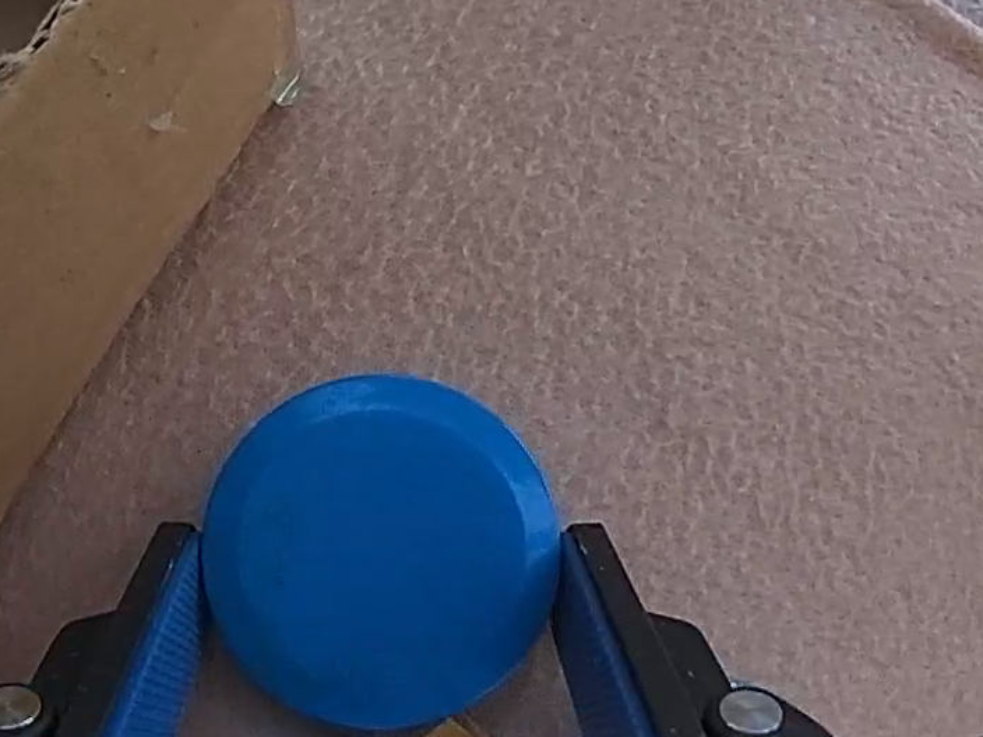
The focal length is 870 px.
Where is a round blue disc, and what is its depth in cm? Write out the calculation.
Location: (376, 533)
Edges: (201, 553), (557, 553)
Size in the image = 557 - 201 = 356 px
Real size ≈ 4.8 cm
Distance = focal length × real size / size in the image = 870 × 4.8 / 356 = 11.7 cm
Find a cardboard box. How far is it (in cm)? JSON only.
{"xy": [27, 85], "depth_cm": 7.7}
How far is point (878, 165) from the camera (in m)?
0.144
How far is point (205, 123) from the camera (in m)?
0.121
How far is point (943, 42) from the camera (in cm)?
15.2
